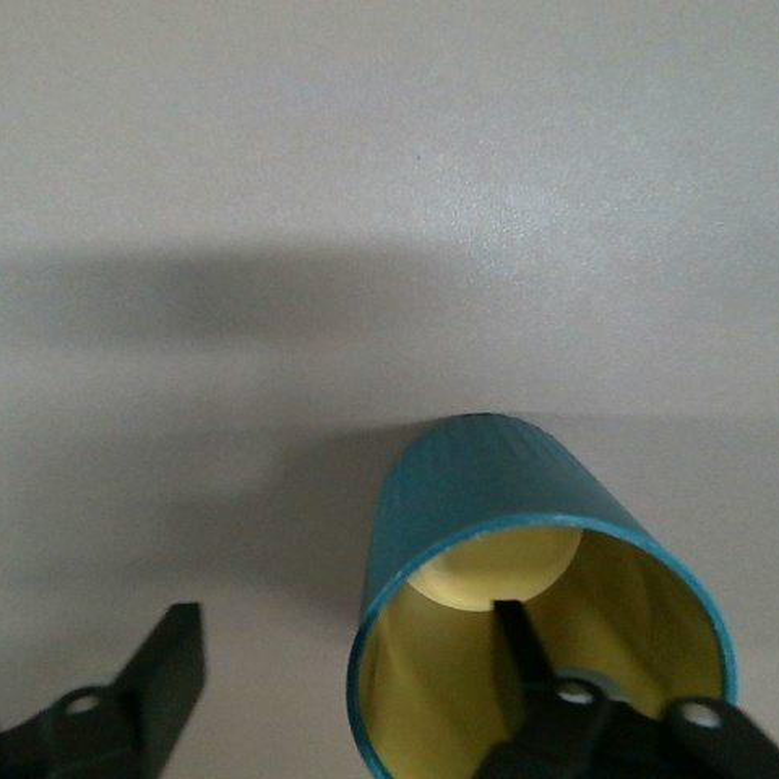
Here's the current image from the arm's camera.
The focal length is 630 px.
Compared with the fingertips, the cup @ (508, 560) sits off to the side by 5.4cm right.
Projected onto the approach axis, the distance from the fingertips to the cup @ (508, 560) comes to 6.0cm.
